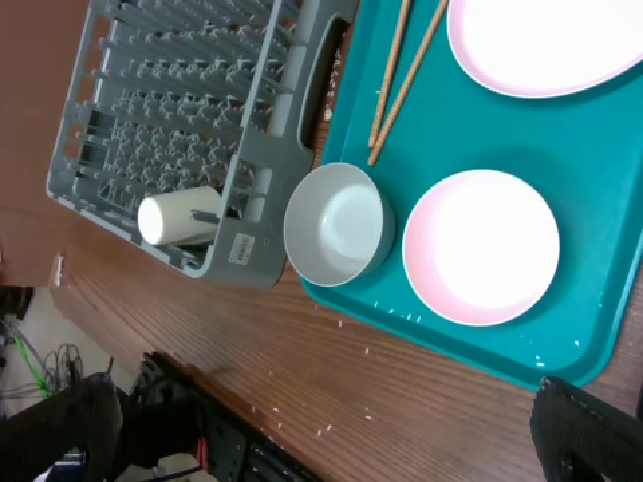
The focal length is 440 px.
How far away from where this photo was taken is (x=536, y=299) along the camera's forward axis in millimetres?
310

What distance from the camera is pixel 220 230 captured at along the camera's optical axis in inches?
17.47

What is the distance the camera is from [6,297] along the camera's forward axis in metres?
2.77

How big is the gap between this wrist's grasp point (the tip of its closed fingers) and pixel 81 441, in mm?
48

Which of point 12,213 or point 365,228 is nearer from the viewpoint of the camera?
point 365,228

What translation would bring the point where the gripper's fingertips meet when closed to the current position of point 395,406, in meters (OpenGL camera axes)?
(0.070, -0.121, -0.314)

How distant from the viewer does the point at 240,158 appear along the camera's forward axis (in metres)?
0.44

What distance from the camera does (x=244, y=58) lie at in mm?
587

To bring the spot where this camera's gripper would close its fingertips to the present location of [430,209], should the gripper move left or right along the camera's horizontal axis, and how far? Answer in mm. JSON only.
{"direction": "right", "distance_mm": 91}

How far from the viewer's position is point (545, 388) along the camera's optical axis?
0.09 m

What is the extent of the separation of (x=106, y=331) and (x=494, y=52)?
73.4 centimetres

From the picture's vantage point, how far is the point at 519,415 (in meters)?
0.34

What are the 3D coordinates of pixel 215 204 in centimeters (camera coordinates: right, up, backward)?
(-13.2, 4.6, -54.1)

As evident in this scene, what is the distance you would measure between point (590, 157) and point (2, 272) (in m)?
0.97

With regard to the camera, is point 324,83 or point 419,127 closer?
point 419,127

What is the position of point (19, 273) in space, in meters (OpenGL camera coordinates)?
(-0.601, -0.065, -0.860)

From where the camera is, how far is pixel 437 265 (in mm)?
365

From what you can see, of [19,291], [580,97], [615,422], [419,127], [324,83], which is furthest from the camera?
[19,291]

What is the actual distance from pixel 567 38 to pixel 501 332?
9.63 inches

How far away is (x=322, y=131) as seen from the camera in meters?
0.50

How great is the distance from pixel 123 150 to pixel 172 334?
1.086 feet

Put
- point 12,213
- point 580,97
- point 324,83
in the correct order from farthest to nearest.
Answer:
1. point 12,213
2. point 324,83
3. point 580,97

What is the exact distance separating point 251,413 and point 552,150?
429mm

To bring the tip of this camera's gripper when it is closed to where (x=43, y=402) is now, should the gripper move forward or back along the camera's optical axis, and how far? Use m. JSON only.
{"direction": "back", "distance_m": 0.018}

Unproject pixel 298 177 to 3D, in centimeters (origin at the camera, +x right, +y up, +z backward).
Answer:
(-2.7, 7.3, -50.0)

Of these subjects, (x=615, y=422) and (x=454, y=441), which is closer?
(x=615, y=422)

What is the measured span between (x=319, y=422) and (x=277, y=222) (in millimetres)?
221
